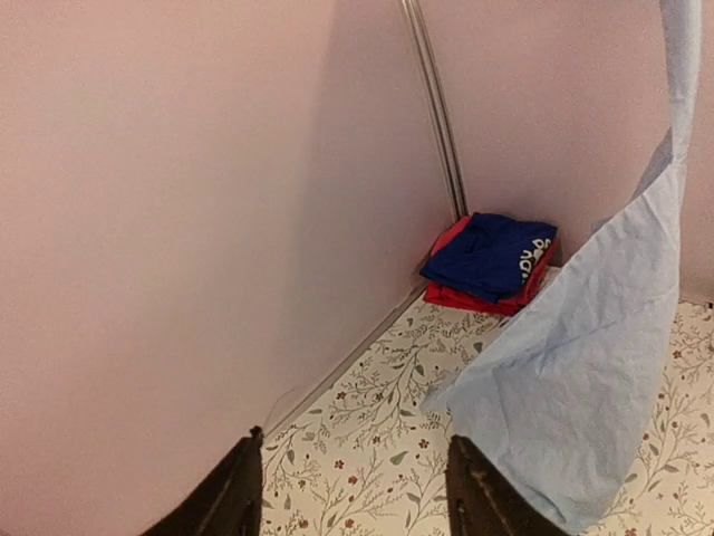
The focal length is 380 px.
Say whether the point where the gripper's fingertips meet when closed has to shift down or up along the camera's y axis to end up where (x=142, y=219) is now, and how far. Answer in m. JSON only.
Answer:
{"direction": "up", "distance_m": 0.109}

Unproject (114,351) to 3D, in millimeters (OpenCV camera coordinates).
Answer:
(-331, 122, 447)

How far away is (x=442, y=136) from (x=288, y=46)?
1.440 ft

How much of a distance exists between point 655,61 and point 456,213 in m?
0.607

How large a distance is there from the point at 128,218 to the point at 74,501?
1.524 feet

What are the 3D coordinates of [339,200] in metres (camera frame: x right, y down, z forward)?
(-0.025, -0.112, 0.678)

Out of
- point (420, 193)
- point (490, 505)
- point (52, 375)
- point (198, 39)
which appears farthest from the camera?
point (420, 193)

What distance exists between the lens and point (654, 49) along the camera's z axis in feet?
1.386

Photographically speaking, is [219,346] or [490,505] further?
[219,346]

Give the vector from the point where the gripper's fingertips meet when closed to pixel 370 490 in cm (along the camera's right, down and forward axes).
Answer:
(2.6, 29.6, 41.7)

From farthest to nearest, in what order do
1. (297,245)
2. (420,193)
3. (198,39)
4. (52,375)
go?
(420,193) > (297,245) > (198,39) > (52,375)

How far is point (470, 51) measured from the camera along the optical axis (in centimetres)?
67.6

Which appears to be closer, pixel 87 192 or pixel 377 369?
pixel 87 192

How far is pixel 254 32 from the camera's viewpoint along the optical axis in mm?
492

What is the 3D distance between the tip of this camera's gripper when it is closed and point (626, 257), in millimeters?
318

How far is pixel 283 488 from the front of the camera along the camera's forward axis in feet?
1.809

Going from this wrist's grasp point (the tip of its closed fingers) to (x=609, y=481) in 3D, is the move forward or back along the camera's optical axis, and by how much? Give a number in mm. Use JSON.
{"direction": "forward", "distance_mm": 214}

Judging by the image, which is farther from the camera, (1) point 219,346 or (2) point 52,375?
(1) point 219,346

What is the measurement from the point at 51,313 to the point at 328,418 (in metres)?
0.487

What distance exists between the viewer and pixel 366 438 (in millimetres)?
593

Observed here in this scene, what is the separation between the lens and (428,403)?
0.610 meters

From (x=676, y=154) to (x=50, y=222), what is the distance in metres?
0.668

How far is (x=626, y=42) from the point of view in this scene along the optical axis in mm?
452

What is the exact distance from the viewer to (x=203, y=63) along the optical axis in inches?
17.86

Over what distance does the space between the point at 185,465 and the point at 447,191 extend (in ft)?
2.705

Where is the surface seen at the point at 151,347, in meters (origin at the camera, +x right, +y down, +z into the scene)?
(-0.291, 0.122, 0.486)

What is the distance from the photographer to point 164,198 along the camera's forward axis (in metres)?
0.464
